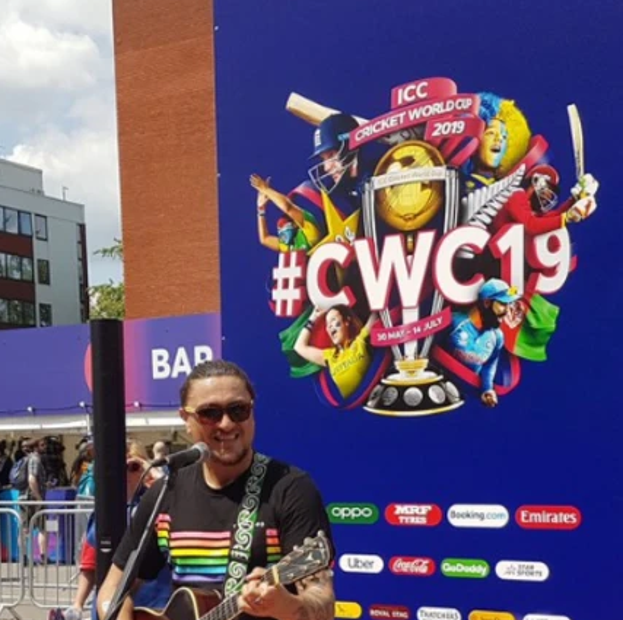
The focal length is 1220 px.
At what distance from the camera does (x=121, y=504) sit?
4.46 m

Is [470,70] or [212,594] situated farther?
[470,70]

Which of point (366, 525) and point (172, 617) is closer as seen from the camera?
point (172, 617)

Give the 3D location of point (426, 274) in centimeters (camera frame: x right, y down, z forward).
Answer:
(46, -14, 485)

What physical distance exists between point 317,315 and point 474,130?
1.01m

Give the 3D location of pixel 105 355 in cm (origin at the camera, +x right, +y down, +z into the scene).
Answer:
(-75, 17, 445)

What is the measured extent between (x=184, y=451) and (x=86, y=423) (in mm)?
18069

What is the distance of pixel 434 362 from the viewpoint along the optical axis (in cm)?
484

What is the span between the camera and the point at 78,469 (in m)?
18.8

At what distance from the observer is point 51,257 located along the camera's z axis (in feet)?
254

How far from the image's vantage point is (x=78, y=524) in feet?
44.4

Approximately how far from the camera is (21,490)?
1913 cm

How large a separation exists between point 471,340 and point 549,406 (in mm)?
405

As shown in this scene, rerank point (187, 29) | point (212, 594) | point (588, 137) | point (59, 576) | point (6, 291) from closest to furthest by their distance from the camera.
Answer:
point (212, 594) < point (588, 137) < point (59, 576) < point (187, 29) < point (6, 291)

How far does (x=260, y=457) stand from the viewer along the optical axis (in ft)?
13.1

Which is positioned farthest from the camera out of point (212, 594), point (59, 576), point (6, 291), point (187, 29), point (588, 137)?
point (6, 291)

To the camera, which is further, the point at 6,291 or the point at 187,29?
the point at 6,291

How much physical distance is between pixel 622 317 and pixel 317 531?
57.8 inches

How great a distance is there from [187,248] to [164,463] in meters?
35.4

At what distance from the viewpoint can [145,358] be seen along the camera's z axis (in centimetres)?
2126

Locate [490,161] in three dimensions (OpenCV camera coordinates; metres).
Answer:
(0.70, -0.58, 4.73)

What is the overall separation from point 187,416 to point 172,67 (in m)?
36.8

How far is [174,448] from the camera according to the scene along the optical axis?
21074 millimetres
